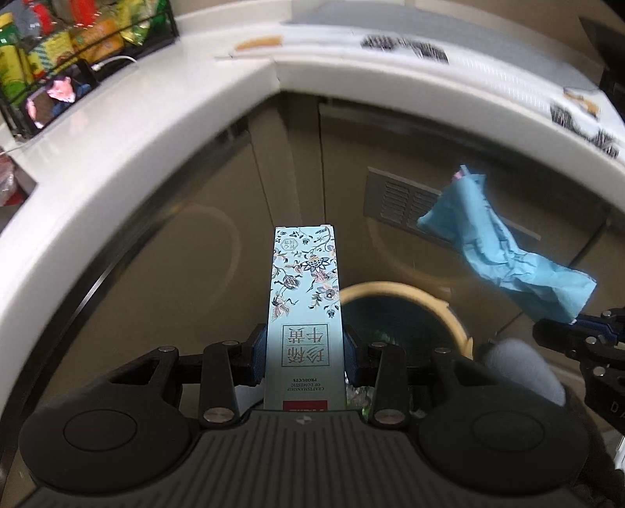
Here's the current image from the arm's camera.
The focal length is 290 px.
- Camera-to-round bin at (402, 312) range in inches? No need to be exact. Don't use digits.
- twenty inches
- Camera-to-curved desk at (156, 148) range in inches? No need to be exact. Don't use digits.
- seven inches
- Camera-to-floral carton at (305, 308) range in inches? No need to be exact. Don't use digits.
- six inches
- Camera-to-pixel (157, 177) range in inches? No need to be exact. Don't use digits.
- eight inches
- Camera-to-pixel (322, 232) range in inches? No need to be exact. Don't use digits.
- seven inches
